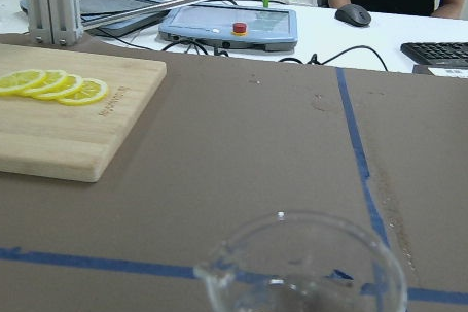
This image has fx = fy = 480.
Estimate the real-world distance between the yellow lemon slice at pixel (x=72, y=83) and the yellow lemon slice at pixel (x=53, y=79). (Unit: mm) 21
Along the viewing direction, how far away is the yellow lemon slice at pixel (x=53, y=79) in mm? 516
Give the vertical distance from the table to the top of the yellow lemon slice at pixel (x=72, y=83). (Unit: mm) 26
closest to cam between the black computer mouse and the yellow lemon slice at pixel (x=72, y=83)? yellow lemon slice
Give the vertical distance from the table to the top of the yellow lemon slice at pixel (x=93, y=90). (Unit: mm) 21
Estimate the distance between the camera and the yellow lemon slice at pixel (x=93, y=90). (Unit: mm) 517
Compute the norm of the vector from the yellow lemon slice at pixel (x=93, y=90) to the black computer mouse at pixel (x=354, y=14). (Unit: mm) 856
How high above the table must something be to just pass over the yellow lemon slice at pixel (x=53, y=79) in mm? 29
